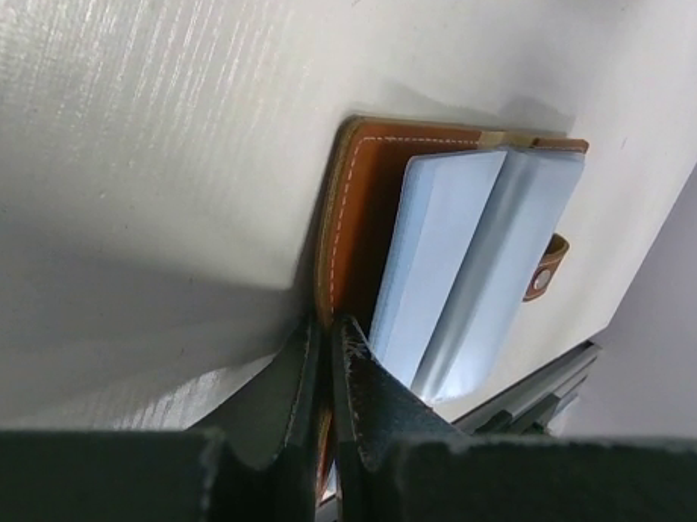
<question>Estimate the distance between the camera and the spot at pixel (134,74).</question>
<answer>8 centimeters</answer>
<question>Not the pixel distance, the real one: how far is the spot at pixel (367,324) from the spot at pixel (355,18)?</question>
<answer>8 centimeters</answer>
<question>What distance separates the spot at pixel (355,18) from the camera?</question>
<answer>11 centimeters</answer>
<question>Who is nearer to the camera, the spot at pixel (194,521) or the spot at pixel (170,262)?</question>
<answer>the spot at pixel (194,521)</answer>
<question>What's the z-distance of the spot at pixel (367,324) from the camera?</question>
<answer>16 centimeters</answer>
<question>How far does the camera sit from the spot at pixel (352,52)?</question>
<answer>11 centimeters</answer>
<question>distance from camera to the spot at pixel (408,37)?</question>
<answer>13 centimeters</answer>
